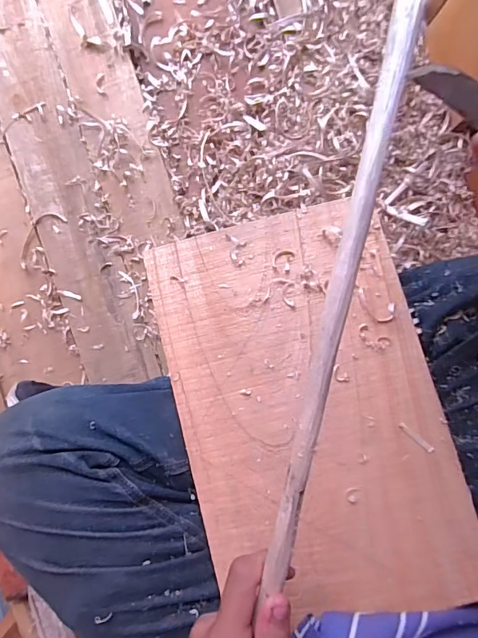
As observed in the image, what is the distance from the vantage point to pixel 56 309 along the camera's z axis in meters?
0.551

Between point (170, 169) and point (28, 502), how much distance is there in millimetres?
398

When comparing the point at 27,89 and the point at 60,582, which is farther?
the point at 27,89

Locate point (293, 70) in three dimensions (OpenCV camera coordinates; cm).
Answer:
(6.4, -29.2, 53.9)

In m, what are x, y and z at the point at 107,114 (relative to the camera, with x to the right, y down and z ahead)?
(-0.160, -0.247, 0.545)

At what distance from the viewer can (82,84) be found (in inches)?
21.40

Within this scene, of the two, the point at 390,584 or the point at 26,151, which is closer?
the point at 390,584

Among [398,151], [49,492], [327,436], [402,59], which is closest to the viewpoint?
[402,59]

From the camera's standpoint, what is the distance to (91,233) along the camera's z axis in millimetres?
549

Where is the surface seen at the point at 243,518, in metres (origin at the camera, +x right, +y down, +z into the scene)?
(0.003, 0.154, 0.340)

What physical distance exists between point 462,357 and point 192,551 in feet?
0.871

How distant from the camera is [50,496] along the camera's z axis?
0.320m

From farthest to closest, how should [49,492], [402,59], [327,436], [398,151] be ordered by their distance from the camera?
[398,151], [327,436], [49,492], [402,59]

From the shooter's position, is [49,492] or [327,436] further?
[327,436]

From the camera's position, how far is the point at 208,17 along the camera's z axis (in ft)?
1.776

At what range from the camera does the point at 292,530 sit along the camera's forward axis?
0.816 feet

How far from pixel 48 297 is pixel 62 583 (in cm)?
32.9

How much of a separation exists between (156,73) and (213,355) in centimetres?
37.8

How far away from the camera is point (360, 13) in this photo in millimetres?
536

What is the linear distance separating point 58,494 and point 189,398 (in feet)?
0.394

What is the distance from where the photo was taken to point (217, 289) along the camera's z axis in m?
0.380

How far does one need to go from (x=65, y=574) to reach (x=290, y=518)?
7.91 inches

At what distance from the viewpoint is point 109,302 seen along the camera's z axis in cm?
55.3
